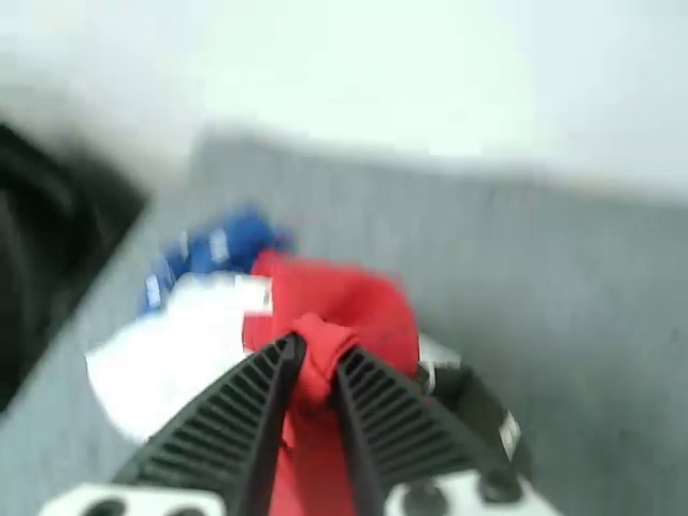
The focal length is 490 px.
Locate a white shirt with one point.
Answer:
[173, 348]

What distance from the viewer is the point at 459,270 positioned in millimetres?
412

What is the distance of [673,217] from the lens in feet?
1.367

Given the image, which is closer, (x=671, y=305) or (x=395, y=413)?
(x=395, y=413)

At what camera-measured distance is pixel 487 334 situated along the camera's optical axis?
0.379 m

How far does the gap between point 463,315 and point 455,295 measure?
0.019m

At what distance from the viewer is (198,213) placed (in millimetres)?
514

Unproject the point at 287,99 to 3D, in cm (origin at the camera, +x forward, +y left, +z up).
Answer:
(53.5, 5.2, 17.0)

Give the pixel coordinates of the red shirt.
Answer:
(334, 312)

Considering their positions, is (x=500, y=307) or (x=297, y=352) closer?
(x=297, y=352)

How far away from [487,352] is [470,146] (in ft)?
0.700

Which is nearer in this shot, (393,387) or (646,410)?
(393,387)

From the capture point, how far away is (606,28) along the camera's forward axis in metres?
0.358

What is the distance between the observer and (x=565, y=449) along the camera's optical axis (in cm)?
33.4

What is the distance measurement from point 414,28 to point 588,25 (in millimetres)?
137

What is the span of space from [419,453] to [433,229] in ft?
1.197

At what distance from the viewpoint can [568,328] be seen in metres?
0.377

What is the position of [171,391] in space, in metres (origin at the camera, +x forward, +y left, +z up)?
(0.365, 0.122, -0.102)

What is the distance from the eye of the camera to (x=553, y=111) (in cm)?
42.1
